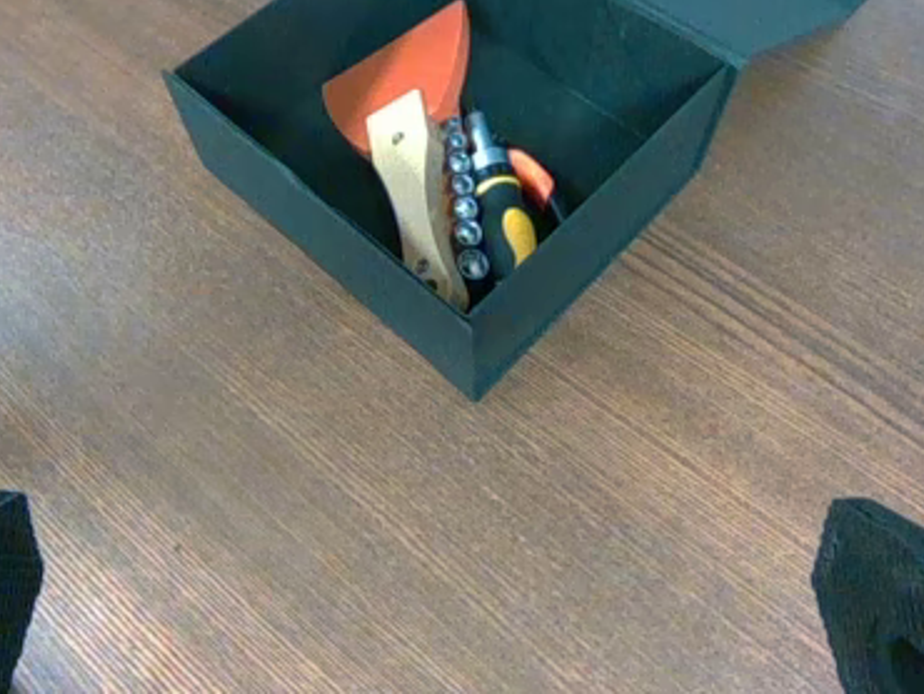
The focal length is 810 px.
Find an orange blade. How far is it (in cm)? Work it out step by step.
Position in the image: (418, 61)
Edges: (339, 130), (468, 49)
Size in pixels = sqrt((468 - 339)^2 + (130 - 49)^2) = 152 px
Real size ≈ 8.3 cm
Depth = focal length * real size / size in pixels = 810 * 8.3 / 152 = 44.2 cm
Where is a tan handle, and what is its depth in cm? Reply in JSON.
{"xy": [408, 146], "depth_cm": 40.7}
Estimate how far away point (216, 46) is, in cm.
39.4
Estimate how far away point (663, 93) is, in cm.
41.6
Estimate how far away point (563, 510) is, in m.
0.350
